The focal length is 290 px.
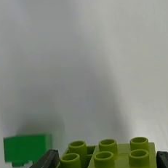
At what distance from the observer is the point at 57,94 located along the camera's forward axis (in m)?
0.250

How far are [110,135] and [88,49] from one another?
77 millimetres

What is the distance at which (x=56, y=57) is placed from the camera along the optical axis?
25.5 centimetres

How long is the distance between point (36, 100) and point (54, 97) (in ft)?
0.054

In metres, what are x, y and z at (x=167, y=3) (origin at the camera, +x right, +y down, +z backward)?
(0.075, -0.071, -0.258)

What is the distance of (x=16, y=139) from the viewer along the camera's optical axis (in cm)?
21.7

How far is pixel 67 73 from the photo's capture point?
25.3 centimetres

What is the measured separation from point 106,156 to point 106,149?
10 millimetres

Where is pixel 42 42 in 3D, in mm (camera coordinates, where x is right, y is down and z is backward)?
(-35, -35, -257)

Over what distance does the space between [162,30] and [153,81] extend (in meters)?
0.046

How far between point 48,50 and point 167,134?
0.126 metres

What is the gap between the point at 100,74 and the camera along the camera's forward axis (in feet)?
0.825

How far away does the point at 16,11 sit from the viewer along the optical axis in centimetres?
26.2

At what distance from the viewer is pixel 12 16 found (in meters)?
0.261

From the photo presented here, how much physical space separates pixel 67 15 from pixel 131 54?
0.214ft

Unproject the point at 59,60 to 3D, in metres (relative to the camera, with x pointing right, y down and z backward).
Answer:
(-0.021, -0.019, -0.254)

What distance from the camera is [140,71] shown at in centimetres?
25.1

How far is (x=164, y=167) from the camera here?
11.7 centimetres
